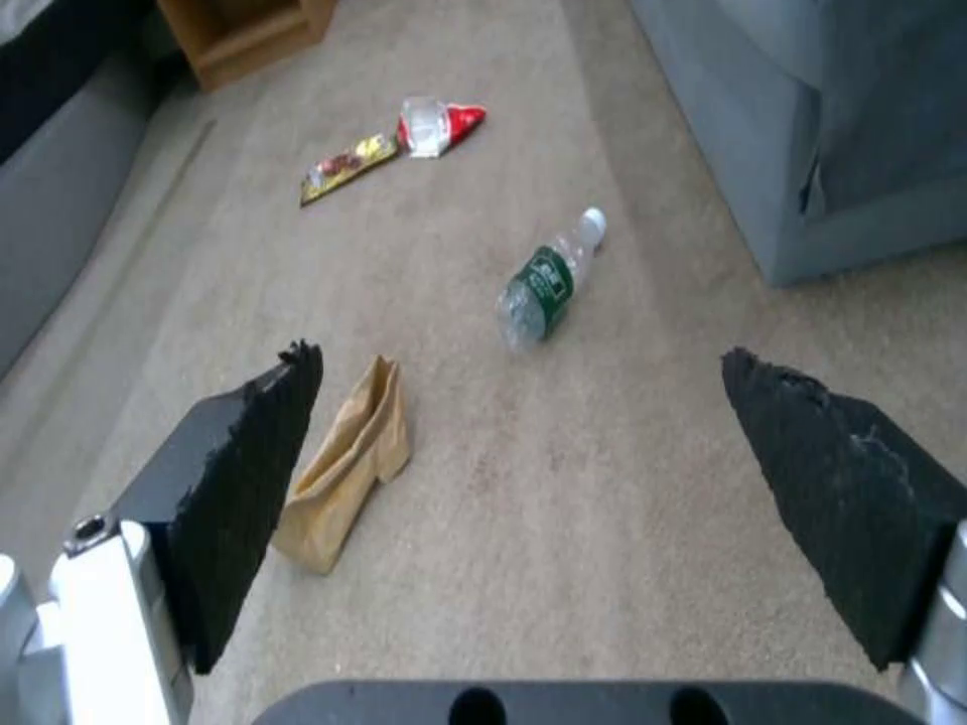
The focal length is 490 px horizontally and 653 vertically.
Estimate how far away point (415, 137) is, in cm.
89.6
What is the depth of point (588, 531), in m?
0.439
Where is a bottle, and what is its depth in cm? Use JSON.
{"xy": [532, 303], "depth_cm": 53.4}
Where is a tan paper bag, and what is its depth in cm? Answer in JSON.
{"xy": [364, 449], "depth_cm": 51.6}
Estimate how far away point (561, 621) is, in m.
0.406
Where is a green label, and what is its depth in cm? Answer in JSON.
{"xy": [549, 278], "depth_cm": 54.3}
